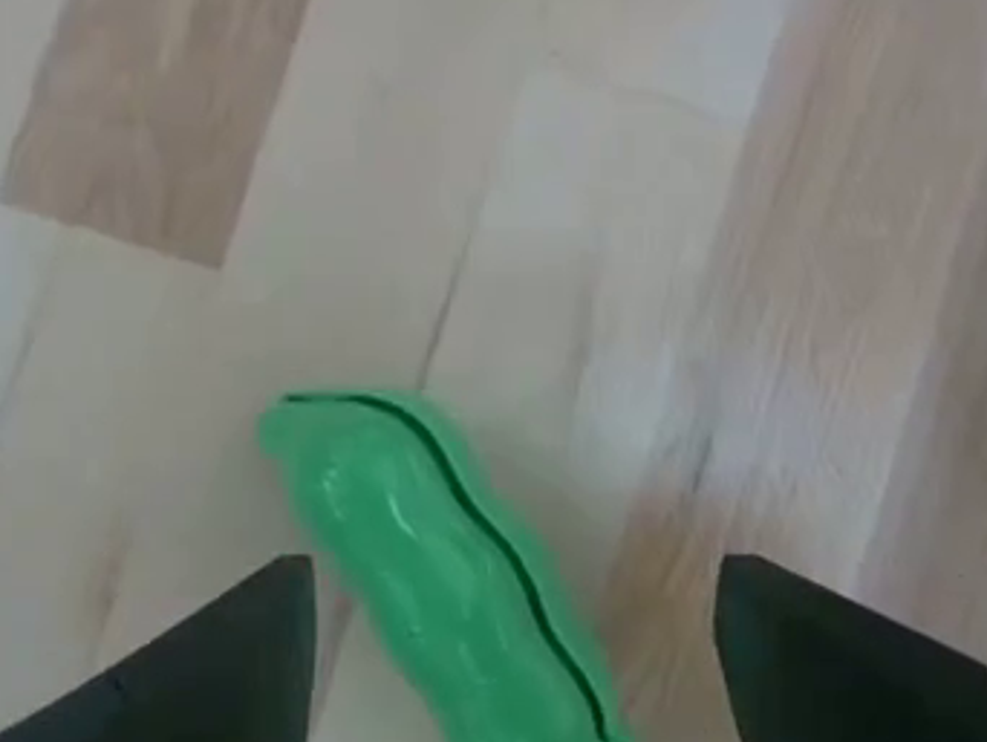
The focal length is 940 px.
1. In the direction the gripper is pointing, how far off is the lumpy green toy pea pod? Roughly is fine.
Roughly 34 mm ahead of the tips.
